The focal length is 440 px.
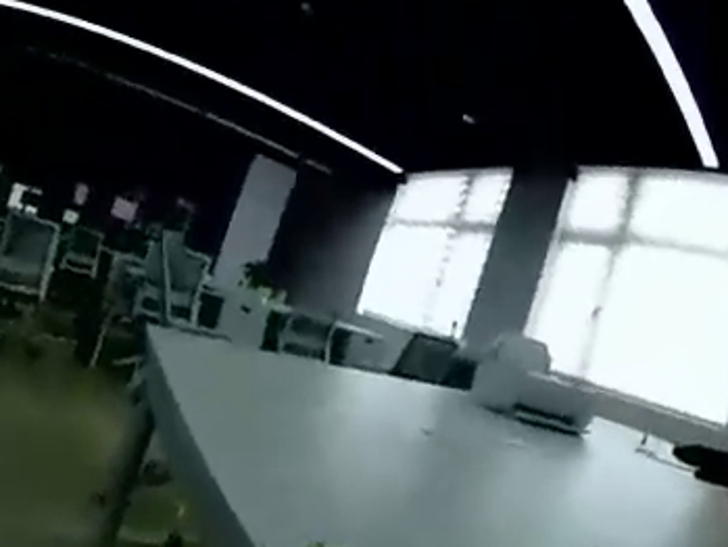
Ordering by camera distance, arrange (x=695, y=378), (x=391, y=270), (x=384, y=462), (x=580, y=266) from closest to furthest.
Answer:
(x=384, y=462)
(x=695, y=378)
(x=580, y=266)
(x=391, y=270)

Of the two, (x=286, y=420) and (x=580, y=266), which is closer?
(x=286, y=420)

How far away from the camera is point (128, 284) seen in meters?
2.993

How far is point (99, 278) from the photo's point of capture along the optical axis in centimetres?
473.6

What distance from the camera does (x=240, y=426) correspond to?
1.668ft

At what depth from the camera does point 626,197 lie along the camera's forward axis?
2.962 meters

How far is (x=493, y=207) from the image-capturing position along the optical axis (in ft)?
13.275

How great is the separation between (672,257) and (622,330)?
656 millimetres

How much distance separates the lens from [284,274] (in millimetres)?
6930

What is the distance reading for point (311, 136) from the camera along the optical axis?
548.1 centimetres

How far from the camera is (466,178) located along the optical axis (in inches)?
176.70

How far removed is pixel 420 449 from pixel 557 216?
10.573 feet

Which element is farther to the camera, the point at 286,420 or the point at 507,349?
the point at 507,349

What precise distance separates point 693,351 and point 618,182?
4.965 feet

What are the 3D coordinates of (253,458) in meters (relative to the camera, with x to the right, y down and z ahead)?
(-0.122, 0.184, 0.419)

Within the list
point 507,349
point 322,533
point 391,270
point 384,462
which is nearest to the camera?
point 322,533

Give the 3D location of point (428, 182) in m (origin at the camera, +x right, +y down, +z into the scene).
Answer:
(0.709, -1.053, 4.958)

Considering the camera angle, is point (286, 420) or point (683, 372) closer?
point (286, 420)

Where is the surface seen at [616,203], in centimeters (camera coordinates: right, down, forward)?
(192.9, -62.4, 301.8)

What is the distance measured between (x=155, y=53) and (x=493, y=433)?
4067 mm

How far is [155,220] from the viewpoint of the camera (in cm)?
573.4

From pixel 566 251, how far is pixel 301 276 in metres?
4.118

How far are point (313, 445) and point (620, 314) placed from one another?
2886mm
